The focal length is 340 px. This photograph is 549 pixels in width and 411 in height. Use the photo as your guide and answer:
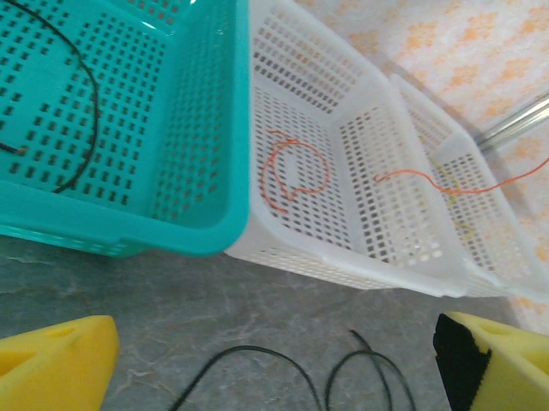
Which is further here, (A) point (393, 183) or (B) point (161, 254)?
(A) point (393, 183)

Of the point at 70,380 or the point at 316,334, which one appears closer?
the point at 70,380

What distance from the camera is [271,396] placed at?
26.3 cm

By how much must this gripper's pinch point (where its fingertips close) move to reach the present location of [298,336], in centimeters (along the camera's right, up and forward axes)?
(2.4, -8.4, 21.3)

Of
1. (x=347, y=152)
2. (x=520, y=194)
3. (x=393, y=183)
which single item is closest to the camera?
(x=393, y=183)

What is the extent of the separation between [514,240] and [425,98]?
27.4 centimetres

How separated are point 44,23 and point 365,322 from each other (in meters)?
0.427

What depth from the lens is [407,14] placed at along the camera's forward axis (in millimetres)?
513

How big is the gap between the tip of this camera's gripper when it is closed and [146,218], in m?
0.083

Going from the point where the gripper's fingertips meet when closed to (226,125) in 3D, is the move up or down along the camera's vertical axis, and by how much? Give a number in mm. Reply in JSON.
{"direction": "up", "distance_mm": 88}

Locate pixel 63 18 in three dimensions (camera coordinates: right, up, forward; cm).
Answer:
(-19.4, 17.6, 31.2)

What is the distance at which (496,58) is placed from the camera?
59.7cm

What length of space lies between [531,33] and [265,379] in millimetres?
682

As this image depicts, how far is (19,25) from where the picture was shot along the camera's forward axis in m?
0.281

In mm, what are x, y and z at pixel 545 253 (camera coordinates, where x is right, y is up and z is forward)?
(527, -90, 640)

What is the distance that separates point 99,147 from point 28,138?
1.85 inches

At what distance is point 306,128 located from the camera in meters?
0.486

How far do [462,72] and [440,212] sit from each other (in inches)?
15.34

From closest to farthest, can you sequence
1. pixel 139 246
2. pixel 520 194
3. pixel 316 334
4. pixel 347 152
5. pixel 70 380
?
pixel 70 380 < pixel 139 246 < pixel 316 334 < pixel 347 152 < pixel 520 194

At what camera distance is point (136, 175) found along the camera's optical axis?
27.6 cm

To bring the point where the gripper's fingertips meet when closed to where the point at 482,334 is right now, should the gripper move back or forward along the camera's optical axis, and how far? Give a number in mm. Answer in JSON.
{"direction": "back", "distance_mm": 19}

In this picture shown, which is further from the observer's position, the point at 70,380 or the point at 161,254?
the point at 161,254

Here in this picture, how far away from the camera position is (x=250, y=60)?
0.275m

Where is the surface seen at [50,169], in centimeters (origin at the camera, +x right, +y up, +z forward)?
(-15.6, 2.6, 23.7)

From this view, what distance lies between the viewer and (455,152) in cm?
65.3

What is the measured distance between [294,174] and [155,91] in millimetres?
180

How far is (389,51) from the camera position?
563mm
